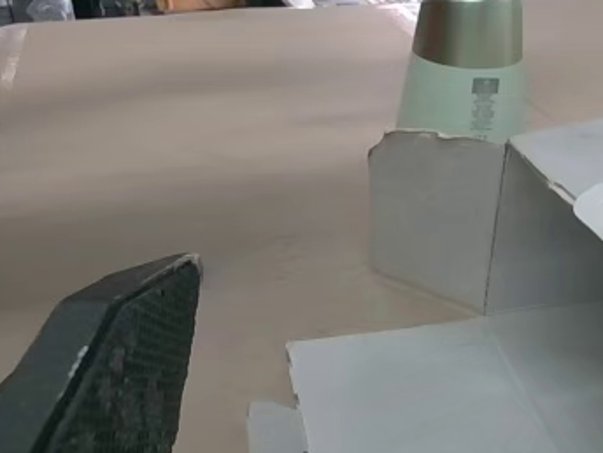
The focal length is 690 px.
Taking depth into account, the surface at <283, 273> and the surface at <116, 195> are 11.8 cm apart.
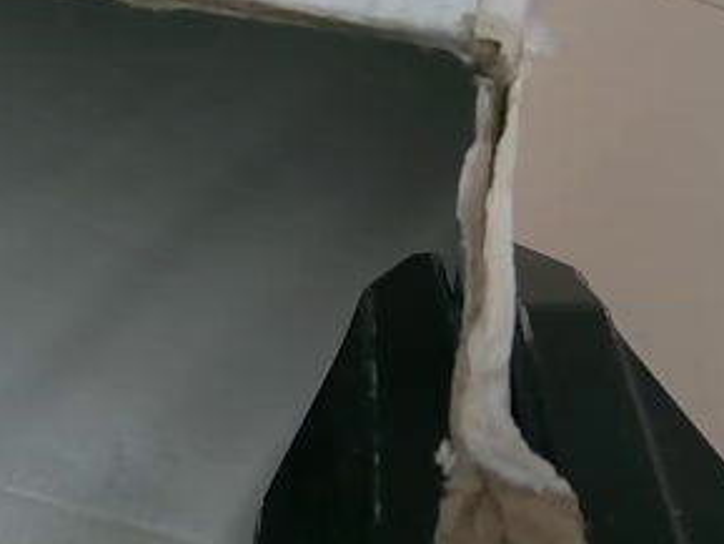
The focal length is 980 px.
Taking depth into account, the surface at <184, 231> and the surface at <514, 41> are 10.7 cm apart.
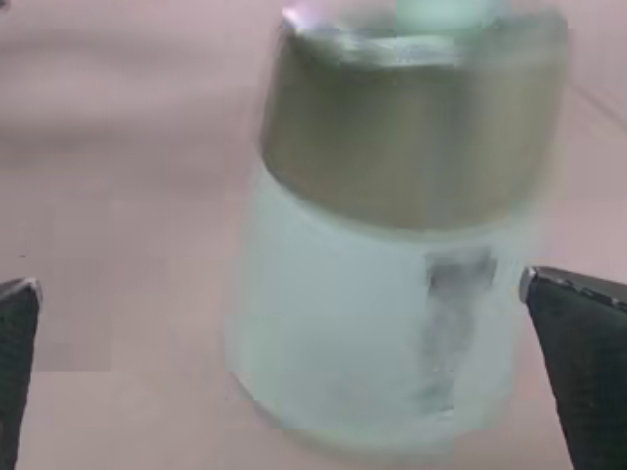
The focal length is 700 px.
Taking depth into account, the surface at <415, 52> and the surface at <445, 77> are 0.7 cm apart.
